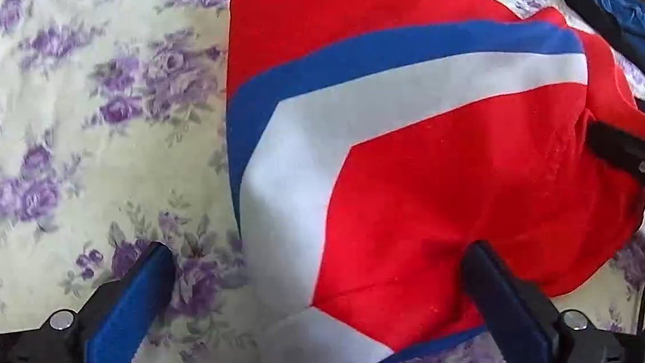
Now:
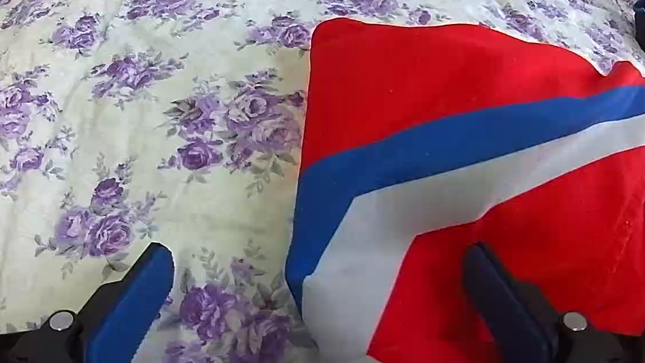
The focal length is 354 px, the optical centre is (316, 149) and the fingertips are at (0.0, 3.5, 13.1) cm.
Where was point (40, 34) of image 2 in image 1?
out of view
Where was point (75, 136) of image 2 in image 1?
[4, 109]
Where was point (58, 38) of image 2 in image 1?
out of view
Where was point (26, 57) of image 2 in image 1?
out of view
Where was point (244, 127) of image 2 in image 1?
[162, 82]
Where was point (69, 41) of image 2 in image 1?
out of view
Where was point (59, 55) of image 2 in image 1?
out of view
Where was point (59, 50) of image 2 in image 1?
out of view
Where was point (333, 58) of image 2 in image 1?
[250, 6]
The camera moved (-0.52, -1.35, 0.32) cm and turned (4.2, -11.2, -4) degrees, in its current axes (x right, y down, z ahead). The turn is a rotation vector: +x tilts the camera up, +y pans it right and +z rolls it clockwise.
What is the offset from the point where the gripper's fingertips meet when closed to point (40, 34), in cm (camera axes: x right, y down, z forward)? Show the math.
Same point in image 1: out of view, so can't triangulate
Depth ~ 20.3 cm
Right of the camera ~ -21.7 cm
Down from the camera ~ -9.0 cm
Offset = (right, down, depth) - fingertips = (-21.7, -9.0, 20.3) - (0.0, 3.5, 13.1) = (-21.7, -12.5, 7.2) cm
Between the fingers? no
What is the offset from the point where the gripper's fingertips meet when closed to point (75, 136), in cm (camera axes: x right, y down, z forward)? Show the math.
Same point in image 1: (4, 109)
Lens distortion: too large to triangulate
Depth ~ 15.6 cm
Right of the camera ~ -12.8 cm
Down from the camera ~ -0.7 cm
Offset = (right, down, depth) - fingertips = (-12.8, -0.7, 15.6) - (0.0, 3.5, 13.1) = (-12.8, -4.2, 2.5) cm
Between the fingers? no
